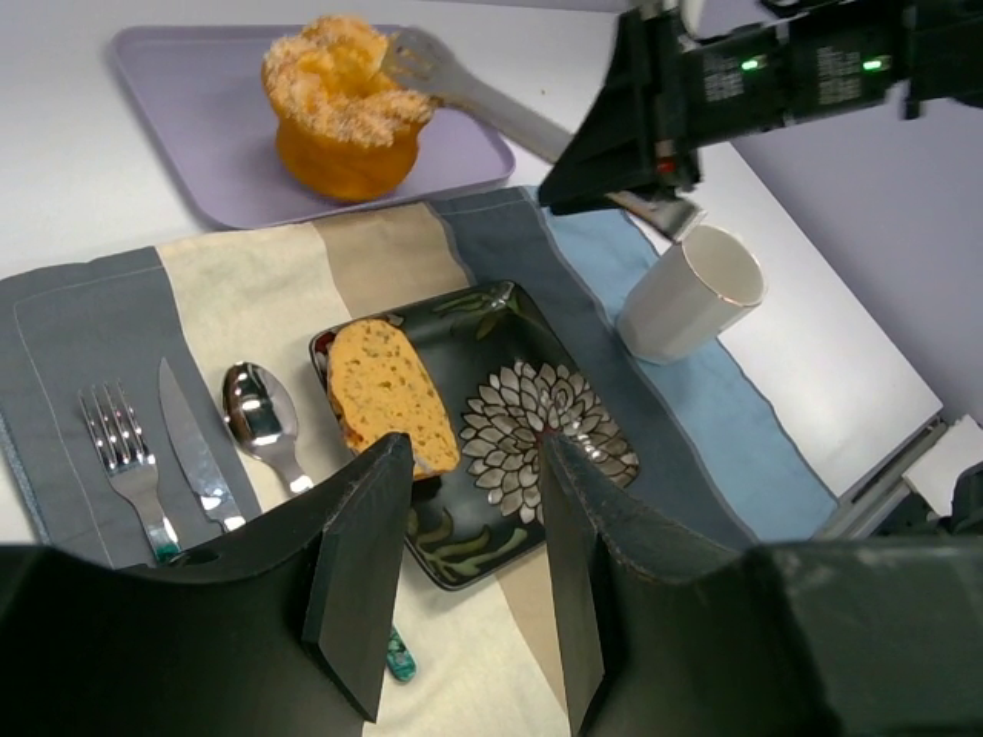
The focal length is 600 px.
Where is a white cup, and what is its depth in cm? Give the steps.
Position in the image: (704, 283)
Opposite edges: (627, 344), (746, 250)
Size in the image = √((746 - 627)² + (344 - 250)²) = 152 px
Actual size ≈ 12.3 cm
Distance = focal length · actual size / size in the image = 600 · 12.3 / 152 = 48.6 cm
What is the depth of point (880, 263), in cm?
73.6
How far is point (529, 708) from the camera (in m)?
0.354
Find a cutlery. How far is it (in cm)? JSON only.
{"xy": [128, 459], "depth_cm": 33.3}
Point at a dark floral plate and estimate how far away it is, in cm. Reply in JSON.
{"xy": [510, 384], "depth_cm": 46.0}
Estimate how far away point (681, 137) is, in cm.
34.0
